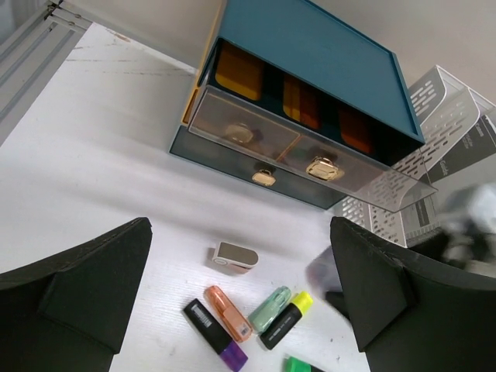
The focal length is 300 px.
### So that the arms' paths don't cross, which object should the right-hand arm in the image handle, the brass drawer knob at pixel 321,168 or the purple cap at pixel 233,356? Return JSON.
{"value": "the brass drawer knob"}

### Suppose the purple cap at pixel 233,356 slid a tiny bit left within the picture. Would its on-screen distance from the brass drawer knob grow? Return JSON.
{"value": "yes"}

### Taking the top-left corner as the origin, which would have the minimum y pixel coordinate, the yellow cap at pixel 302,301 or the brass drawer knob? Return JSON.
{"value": "the brass drawer knob"}

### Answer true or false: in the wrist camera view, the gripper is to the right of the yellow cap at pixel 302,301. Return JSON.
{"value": "false"}

